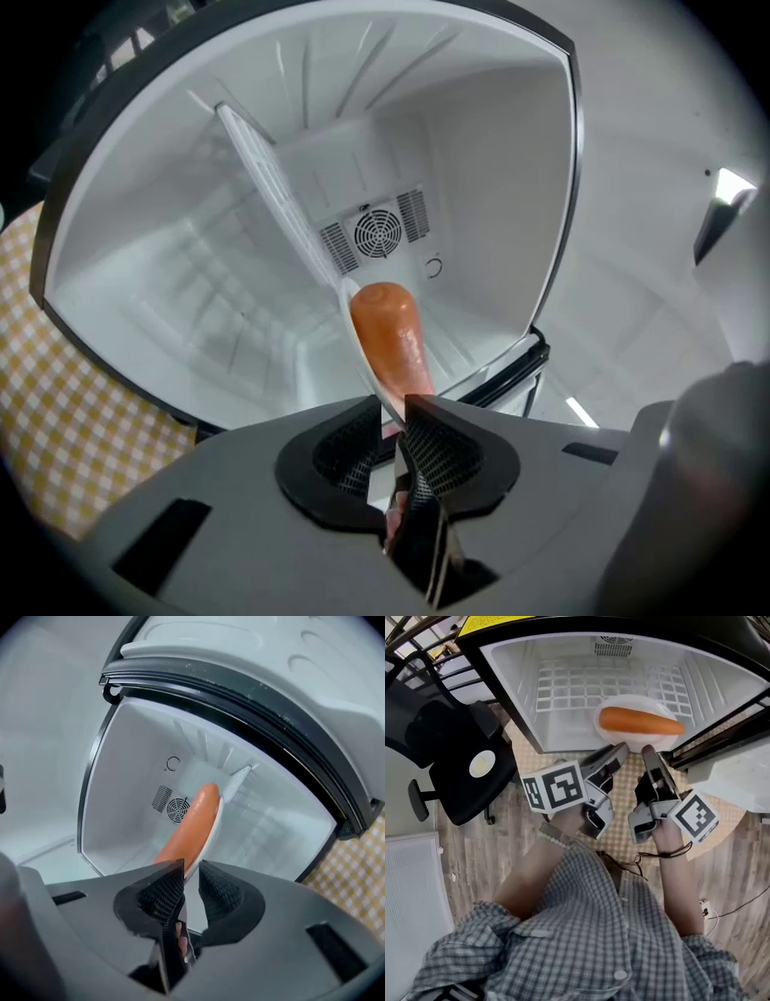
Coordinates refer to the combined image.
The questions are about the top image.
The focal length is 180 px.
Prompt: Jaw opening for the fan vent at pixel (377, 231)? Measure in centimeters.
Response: approximately 8.4 cm

